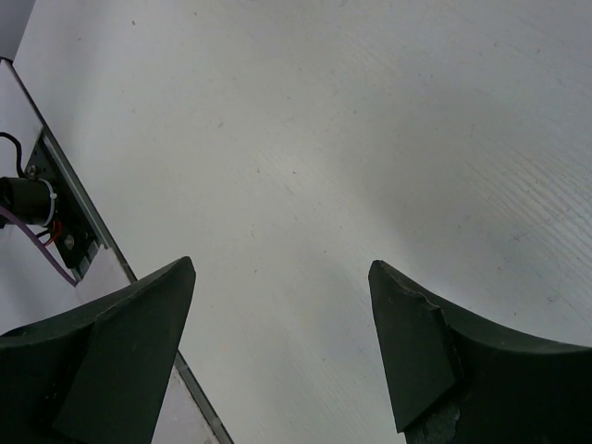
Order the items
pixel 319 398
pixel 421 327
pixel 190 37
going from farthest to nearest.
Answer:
pixel 190 37 > pixel 319 398 > pixel 421 327

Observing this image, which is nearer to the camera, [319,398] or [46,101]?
[319,398]

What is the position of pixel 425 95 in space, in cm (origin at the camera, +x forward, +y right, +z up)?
(25.0, 9.0, 9.2)

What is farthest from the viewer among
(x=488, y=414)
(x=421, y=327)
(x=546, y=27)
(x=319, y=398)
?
(x=319, y=398)

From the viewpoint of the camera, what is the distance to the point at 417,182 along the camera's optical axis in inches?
9.95

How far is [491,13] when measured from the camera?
9.02 inches

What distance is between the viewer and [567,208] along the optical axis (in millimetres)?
208

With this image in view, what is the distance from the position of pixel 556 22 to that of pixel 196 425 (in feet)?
1.419

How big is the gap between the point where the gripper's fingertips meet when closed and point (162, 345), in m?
0.054

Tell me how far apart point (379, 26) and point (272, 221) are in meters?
0.174

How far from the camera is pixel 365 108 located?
273 mm

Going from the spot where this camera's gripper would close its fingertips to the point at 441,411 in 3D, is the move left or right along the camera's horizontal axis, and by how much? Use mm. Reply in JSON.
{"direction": "right", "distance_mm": 38}

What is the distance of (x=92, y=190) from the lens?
0.466 m

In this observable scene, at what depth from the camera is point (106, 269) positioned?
1.463 feet

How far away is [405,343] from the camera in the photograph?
102 mm

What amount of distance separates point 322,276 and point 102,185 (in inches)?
12.81

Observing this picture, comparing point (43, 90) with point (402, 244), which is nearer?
point (402, 244)

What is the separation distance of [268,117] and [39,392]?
28.9 centimetres

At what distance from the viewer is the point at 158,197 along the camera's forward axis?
397mm

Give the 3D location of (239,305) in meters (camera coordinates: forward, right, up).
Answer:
(0.335, -0.053, -0.072)

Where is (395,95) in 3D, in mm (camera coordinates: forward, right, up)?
(261, 72, 96)

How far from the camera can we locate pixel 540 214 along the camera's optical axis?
215 millimetres

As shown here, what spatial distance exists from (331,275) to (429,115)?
13.7cm

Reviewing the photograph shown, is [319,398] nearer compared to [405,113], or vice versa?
[405,113]

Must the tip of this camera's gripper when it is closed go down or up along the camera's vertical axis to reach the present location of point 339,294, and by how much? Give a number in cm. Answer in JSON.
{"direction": "down", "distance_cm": 3.6}

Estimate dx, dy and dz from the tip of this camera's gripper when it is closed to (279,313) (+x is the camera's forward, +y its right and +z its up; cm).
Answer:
(16.2, -0.8, -5.7)

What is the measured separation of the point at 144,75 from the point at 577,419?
0.467m
